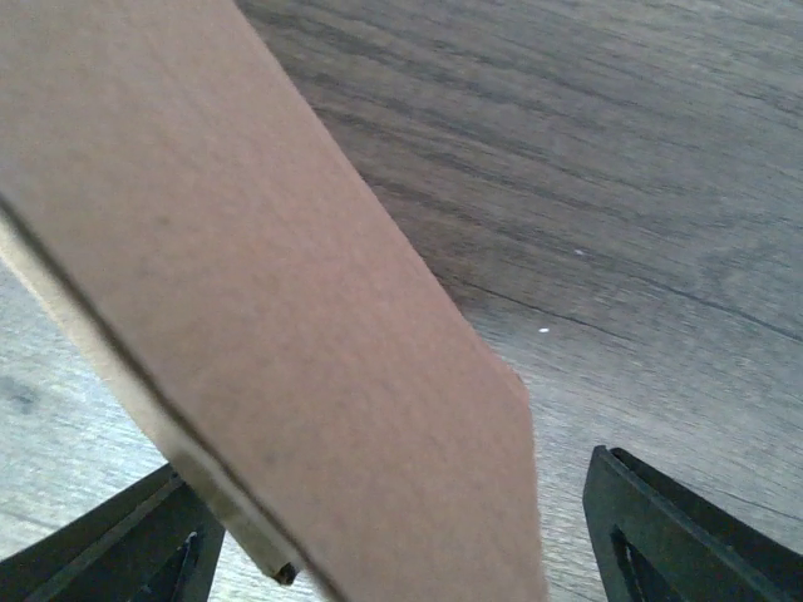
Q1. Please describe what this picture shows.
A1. The picture shows a close view of a plain brown object, resembling cardboard, extending diagonally from the upper left between two dark gripper fingers, with a grey-brown wood-grain surface behind it.

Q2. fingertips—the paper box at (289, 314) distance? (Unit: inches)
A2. The paper box at (289, 314) is 1.6 inches away.

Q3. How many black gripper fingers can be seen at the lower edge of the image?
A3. Two black gripper fingers can be seen.

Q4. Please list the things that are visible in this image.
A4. A brown cardboard-like object, two black gripper fingers and a wood-grain surface are visible.

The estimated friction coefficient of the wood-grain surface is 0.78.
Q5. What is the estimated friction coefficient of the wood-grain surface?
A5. 0.78

